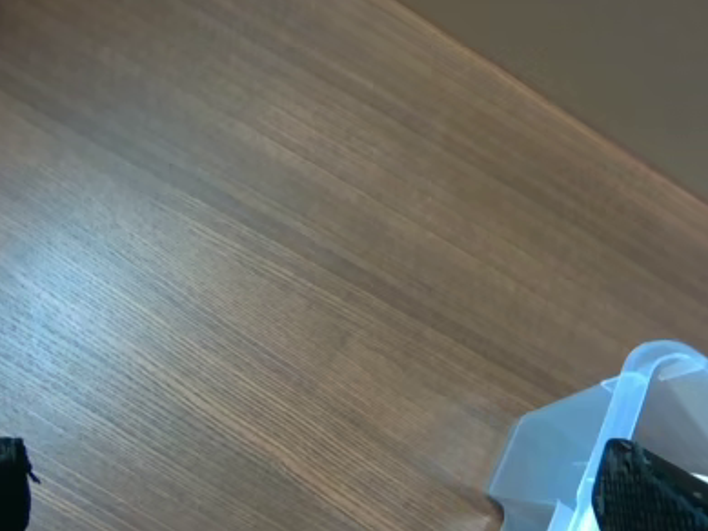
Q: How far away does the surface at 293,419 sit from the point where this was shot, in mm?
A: Its depth is about 370 millimeters.
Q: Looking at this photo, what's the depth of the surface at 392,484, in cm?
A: It's about 37.3 centimeters away.
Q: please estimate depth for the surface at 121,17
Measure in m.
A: It's about 0.439 meters away.
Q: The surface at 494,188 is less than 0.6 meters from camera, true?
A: yes
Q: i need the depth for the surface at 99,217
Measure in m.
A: 0.382 meters.
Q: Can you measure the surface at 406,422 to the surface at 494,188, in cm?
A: My estimate is 19.7 centimeters.
